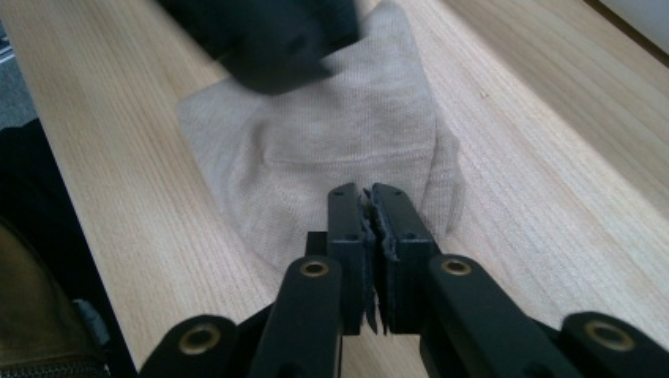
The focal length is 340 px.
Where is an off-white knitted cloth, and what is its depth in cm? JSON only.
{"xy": [354, 129], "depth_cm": 12.4}
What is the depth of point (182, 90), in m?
0.148
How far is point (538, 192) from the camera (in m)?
0.120
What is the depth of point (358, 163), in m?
0.117
